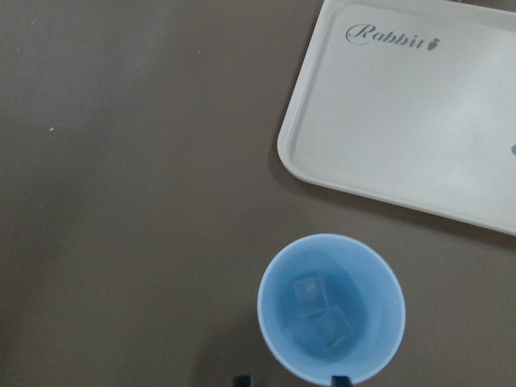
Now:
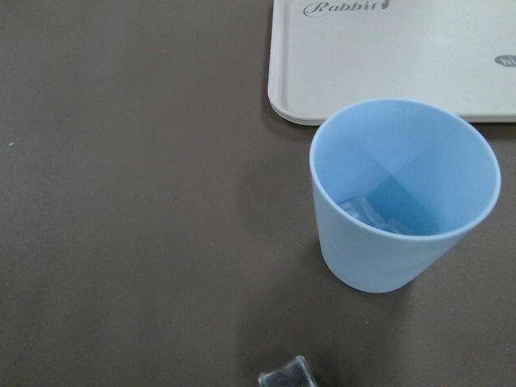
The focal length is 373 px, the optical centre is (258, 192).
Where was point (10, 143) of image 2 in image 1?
[51, 128]
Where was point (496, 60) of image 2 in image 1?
[512, 149]
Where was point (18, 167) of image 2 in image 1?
[55, 154]
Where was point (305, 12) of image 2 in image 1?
[347, 35]
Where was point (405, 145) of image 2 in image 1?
[357, 264]
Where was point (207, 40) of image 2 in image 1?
[243, 48]
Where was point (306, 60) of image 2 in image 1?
[329, 98]
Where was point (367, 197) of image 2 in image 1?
[325, 276]
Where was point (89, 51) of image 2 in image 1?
[131, 34]
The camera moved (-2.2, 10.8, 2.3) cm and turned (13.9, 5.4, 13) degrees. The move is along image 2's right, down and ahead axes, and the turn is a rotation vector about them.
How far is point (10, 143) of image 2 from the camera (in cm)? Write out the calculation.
In image 1: (51, 128)
Lens distortion: small
With the camera's turn undone = (51, 128) rotated by (-13.9, -5.4, -13) degrees = (2, 273)
Shift in y = 273 − 143 = 130 px
Pixels from centre = 273 − 192 = 81 px
Depth = (focal length × move down − pixels from centre × move ahead) / shift = (373 × 10.8 − 81 × 2.3) / 130 = (4028.4 − 186.3) / 130 = 3842.1 / 130 = 29.6 cm
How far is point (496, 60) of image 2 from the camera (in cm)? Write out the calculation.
In image 1: (512, 149)
Lens distortion: small
With the camera's turn undone = (512, 149) rotated by (-13.9, -5.4, -13) degrees = (455, 190)
Shift in y = 190 − 60 = 130 px
Pixels from centre = 190 − 192 = -2 px
Depth = (focal length × move down − pixels from centre × move ahead) / shift = (373 × 10.8 − (-2) × 2.3) / 130 = (4028.4 − (-4.6)) / 130 = 4033 / 130 = 31.0 cm
